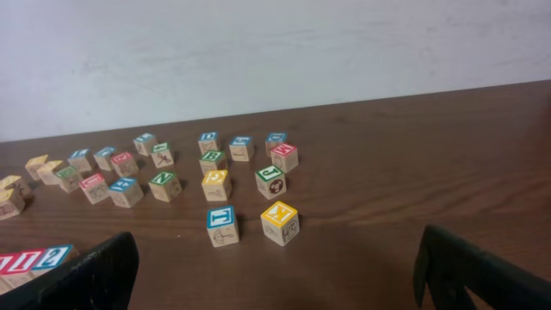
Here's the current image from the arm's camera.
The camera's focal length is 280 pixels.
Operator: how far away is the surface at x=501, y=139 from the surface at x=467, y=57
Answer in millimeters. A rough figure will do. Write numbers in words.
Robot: two hundred twenty-four millimetres
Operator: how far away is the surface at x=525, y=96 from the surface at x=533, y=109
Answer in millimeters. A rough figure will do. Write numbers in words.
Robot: sixty-one millimetres
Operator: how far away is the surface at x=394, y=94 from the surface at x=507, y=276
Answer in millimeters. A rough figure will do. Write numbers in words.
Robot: five hundred ninety-eight millimetres
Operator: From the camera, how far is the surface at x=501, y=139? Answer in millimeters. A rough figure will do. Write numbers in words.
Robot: four hundred nineteen millimetres
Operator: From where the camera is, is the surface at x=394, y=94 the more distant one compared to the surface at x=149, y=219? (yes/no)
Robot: yes
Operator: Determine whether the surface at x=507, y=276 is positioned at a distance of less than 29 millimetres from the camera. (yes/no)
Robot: no
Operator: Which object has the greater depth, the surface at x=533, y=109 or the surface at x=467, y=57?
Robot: the surface at x=467, y=57
